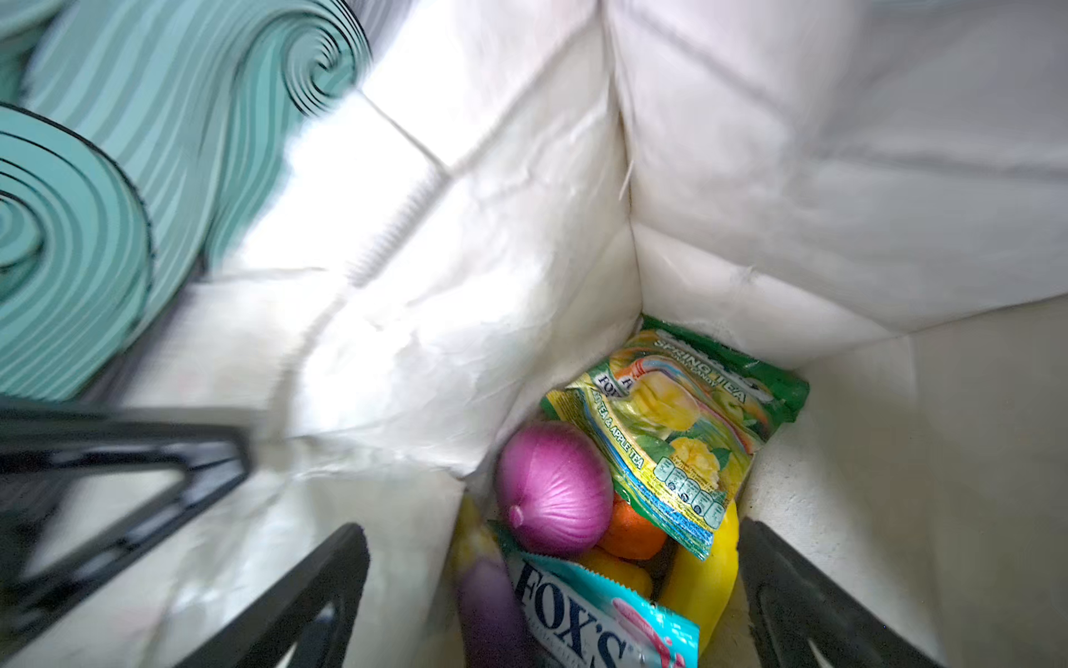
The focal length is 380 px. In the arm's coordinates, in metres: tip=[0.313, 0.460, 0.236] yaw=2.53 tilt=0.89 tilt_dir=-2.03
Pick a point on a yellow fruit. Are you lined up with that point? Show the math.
Yellow fruit: at (698, 585)
Where the gripper would land if it went straight down: (584, 520)
Error right in the image ≈ 0.062 m
Error up in the image ≈ -0.034 m
Image right, in the arm's axes = (cos(yaw), sin(yaw)) = (cos(2.53), sin(2.53)) = (-0.819, 0.574)
Image up, in the arm's axes = (-sin(yaw), cos(yaw)) = (-0.574, -0.819)
Move = error right × image right + error up × image up = 0.062 × (-0.819, 0.574) + (-0.034) × (-0.574, -0.819) = (-0.031, 0.063) m
Goal = tip + move = (0.313, 0.460) + (-0.031, 0.063) = (0.282, 0.523) m
Length of the move = √((-0.031)² + 0.063²) = 0.070 m
Lined up (within 0.02 m)? 0.070 ≥ 0.02, so no
